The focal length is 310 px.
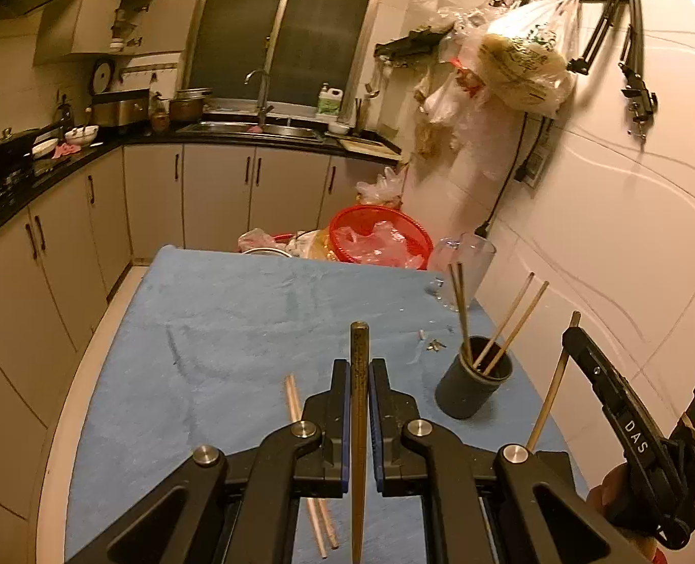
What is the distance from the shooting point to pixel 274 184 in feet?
4.740

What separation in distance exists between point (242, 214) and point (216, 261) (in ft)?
3.348

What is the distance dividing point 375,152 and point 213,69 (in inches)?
48.61

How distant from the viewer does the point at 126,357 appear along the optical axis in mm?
344

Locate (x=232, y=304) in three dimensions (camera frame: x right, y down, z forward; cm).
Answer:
(-18.9, 3.7, 49.0)

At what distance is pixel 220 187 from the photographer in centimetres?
140.1

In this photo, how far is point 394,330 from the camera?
0.530 metres

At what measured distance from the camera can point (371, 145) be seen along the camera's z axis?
1.527 m

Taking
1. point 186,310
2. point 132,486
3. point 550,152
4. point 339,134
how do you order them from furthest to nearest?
point 339,134, point 550,152, point 186,310, point 132,486

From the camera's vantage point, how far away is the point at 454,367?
386mm

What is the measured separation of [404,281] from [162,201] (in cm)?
135.7

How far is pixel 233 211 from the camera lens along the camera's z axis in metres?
1.490

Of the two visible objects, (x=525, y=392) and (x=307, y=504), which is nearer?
(x=307, y=504)

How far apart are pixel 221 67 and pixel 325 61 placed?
0.664 m

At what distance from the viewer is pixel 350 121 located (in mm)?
1790

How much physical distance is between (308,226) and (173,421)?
138.7 centimetres

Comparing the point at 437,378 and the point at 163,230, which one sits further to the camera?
the point at 163,230

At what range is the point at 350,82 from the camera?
1.716 metres

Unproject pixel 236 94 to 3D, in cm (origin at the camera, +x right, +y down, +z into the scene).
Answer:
(-71.4, -120.3, 164.0)

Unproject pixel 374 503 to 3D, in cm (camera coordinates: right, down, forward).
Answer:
(2.9, 24.4, 28.0)

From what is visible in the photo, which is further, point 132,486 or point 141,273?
point 141,273

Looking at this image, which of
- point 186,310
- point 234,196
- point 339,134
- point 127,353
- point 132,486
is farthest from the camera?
point 339,134

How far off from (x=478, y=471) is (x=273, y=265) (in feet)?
1.902
